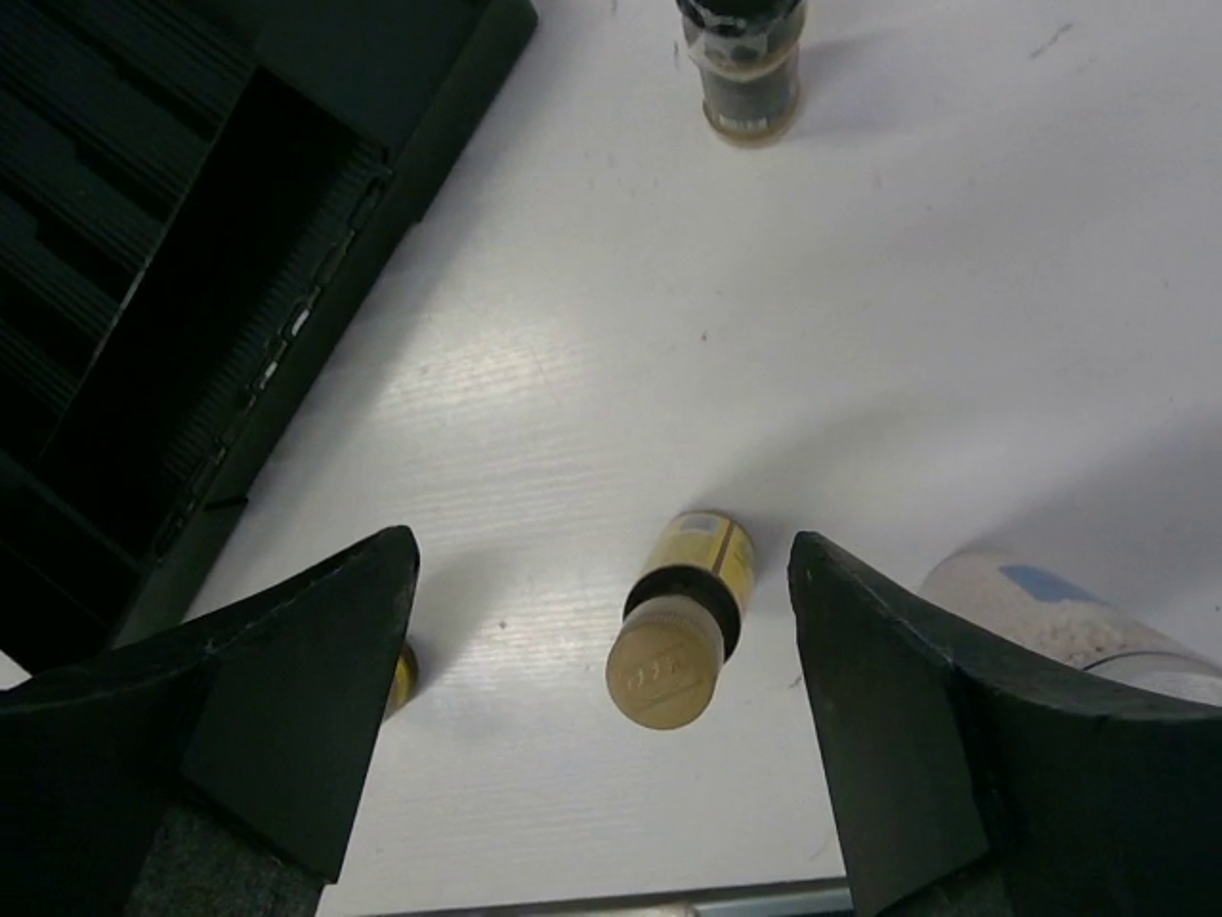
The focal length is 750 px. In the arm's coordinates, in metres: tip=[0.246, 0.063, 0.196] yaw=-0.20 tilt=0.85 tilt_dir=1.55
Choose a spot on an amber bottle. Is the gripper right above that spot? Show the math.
Amber bottle: at (671, 631)
Spot straight below the gripper: (706, 477)
Gap right in the picture ~ 0.008 m, ignoring height (the point only appears left of the landing spot because of the viewpoint)
Gap up in the picture ~ -0.027 m
Picture right, in the arm's axes = (cos(yaw), sin(yaw)) = (cos(-0.20), sin(-0.20)) = (0.980, -0.199)
Picture up, in the arm's axes = (-sin(yaw), cos(yaw)) = (0.199, 0.980)
Move = gap right * picture right + gap up * picture up = 0.008 * (0.980, -0.199) + (-0.027) * (0.199, 0.980) = (0.002, -0.028) m
Goal = tip + move = (0.246, 0.063) + (0.002, -0.028) = (0.248, 0.035) m
Distance to move = sqrt(0.002**2 + (-0.028)**2) = 0.028 m
Lined up (within 0.02 m)? 0.028 >= 0.02, so no
